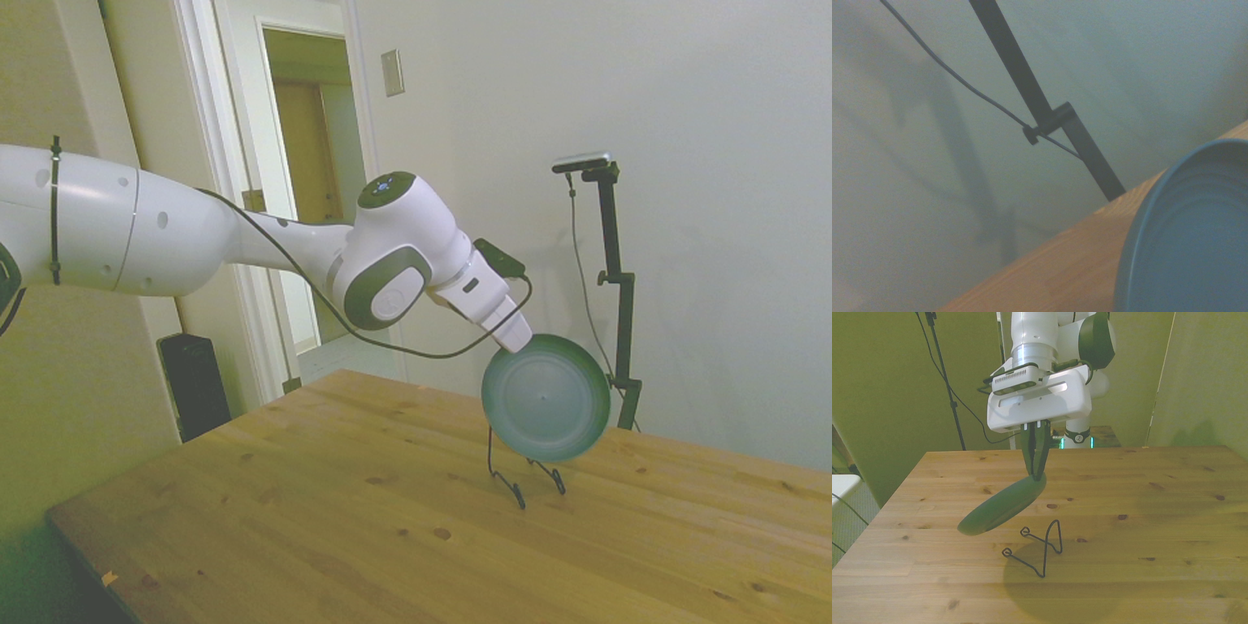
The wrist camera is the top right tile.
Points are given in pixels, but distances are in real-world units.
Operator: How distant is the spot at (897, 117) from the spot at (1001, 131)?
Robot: My estimate is 7.1 inches.
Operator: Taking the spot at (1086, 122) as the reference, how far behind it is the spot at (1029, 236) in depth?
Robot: Roughly 6.0 inches.
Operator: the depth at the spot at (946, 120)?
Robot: About 25.9 inches from the camera.
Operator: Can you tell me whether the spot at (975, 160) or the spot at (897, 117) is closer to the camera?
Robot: It looks like the spot at (897, 117) is nearer.
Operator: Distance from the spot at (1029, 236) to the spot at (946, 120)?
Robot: It comes to 15.1 inches.
